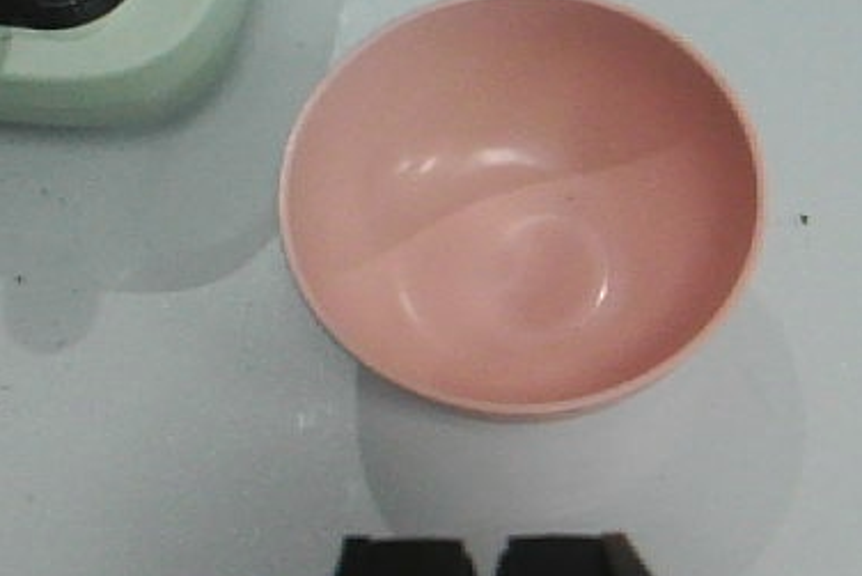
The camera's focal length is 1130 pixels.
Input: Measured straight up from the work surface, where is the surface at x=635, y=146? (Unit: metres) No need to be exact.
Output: It's 0.02 m up.
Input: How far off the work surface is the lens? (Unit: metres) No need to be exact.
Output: It's 0.33 m up.
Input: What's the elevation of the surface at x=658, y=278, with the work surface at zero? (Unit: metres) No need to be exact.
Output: It's 0.02 m up.
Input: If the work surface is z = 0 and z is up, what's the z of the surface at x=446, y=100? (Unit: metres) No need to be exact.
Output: Its height is 0.04 m.
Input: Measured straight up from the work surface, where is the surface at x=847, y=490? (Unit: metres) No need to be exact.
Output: It's 0.00 m up.
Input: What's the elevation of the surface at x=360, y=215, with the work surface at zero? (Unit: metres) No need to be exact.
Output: It's 0.04 m up.
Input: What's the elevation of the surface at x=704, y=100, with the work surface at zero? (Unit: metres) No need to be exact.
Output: Its height is 0.04 m.
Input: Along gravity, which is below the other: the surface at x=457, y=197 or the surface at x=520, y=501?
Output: It's the surface at x=520, y=501.
